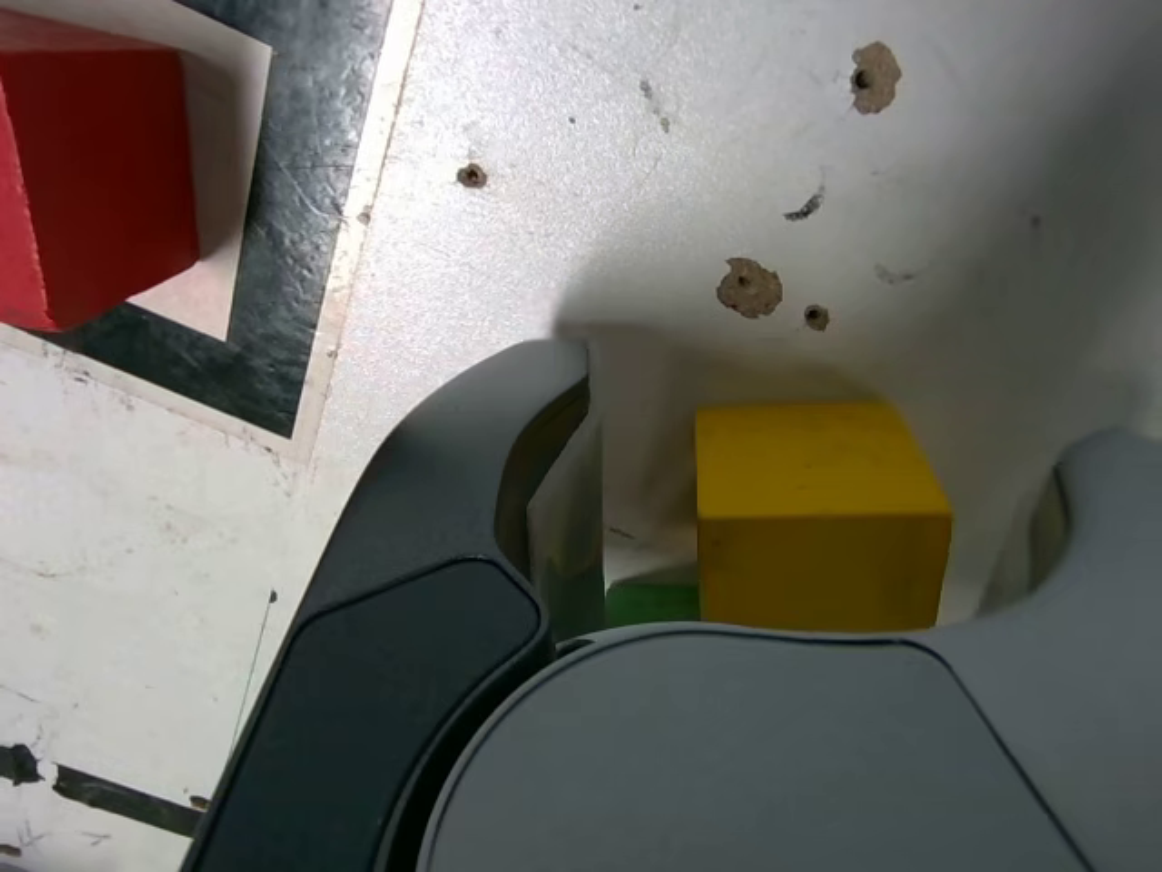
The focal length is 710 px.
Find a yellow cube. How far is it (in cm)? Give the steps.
Position in the image: (821, 516)
Edge pixels: (698, 516), (952, 516)
Span in pixels = 952 - 698 = 254 px
Actual span ≈ 3.9 cm
Depth = focal length · actual span / span in pixels = 710 · 3.9 / 254 = 10.9 cm
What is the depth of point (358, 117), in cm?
12.6
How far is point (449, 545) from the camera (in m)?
0.08
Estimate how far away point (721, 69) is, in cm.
11.6
